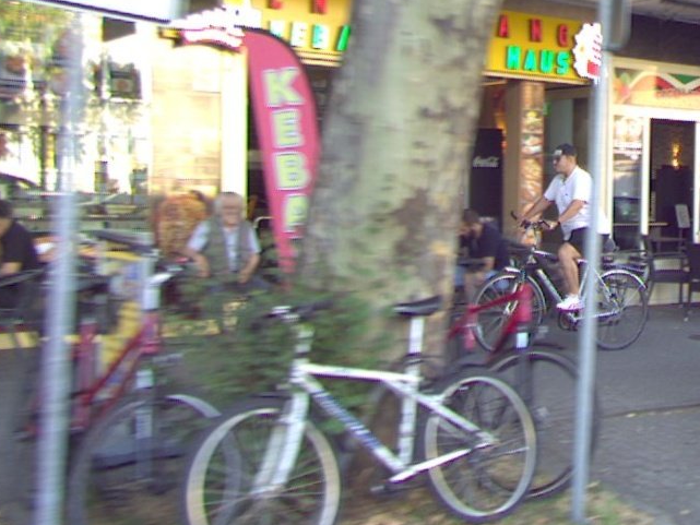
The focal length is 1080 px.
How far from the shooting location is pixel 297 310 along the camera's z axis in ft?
13.9

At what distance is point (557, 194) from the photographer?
31.2ft

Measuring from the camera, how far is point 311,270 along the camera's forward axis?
4.76 m

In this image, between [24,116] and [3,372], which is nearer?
[3,372]

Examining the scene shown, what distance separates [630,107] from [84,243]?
20.3 ft

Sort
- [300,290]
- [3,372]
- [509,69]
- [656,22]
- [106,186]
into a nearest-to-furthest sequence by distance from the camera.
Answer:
[300,290] → [3,372] → [509,69] → [656,22] → [106,186]

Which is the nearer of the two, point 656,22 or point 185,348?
point 185,348

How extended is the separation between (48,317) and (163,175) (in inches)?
197

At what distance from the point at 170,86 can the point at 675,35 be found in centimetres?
608

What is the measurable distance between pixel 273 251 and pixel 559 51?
7.93 m

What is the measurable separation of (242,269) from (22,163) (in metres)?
10.6

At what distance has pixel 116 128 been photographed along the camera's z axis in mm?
9772

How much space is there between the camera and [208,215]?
4.51 metres

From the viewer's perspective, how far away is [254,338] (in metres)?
4.35

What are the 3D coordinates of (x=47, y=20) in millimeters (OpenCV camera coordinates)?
(-2362, -1892, 9473)

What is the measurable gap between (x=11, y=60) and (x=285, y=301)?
5950 millimetres

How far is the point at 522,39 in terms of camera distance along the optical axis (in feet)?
37.6

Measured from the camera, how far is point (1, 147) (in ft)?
41.8

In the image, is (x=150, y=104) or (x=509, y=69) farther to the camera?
(x=509, y=69)

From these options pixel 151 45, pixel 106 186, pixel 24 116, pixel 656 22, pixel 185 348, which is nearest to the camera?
pixel 185 348

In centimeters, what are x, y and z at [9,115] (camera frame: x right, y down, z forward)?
(-396, -172, 1424)

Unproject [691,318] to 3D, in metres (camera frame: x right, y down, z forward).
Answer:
(3.65, 0.59, 11.24)

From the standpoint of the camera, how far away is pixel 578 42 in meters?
11.7
